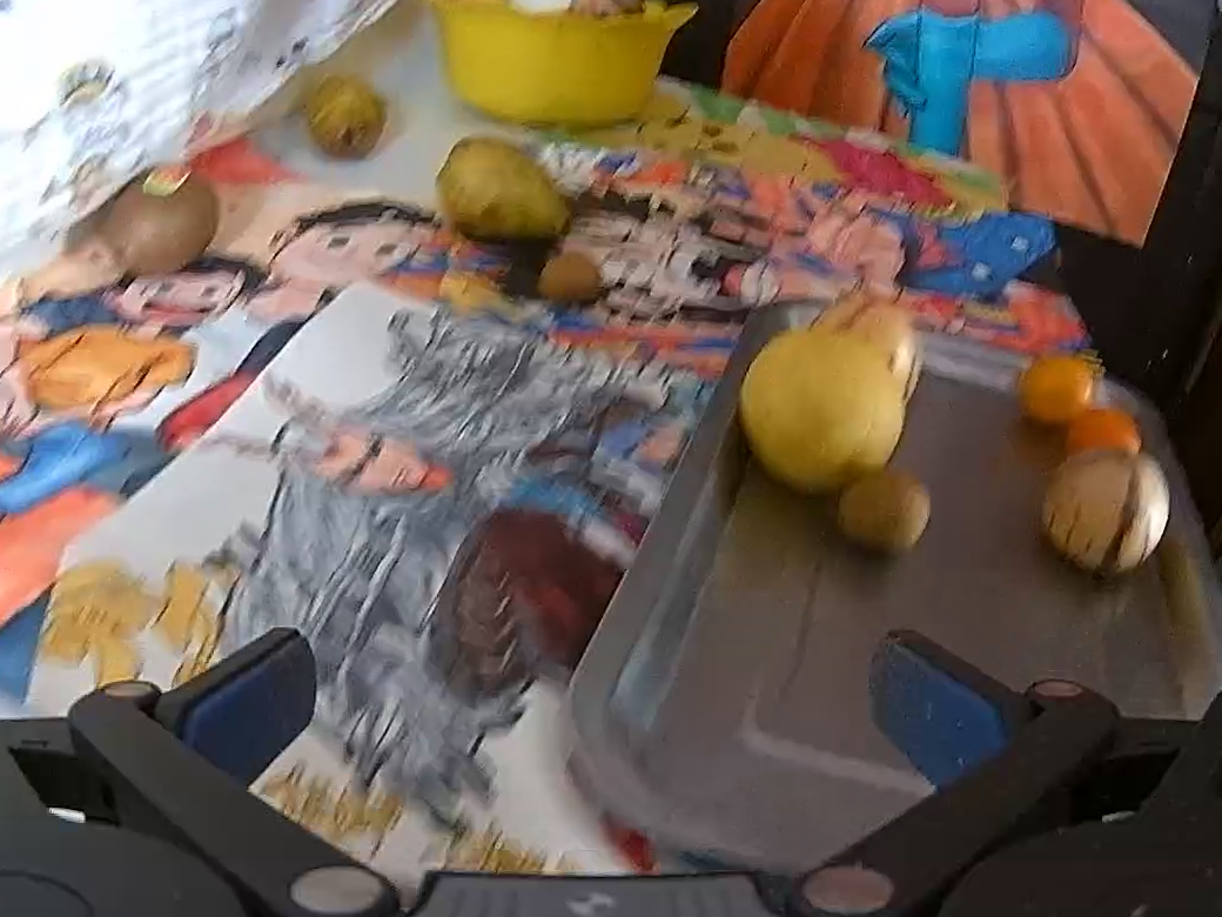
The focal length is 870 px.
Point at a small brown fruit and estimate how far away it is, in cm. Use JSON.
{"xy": [884, 509], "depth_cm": 27.3}
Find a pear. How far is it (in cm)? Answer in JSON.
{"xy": [498, 189], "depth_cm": 43.2}
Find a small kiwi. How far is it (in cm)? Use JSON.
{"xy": [571, 275], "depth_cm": 39.6}
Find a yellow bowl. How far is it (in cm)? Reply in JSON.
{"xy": [557, 62], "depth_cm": 59.4}
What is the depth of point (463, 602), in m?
0.23
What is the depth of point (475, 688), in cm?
20.2
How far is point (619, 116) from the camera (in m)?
0.66
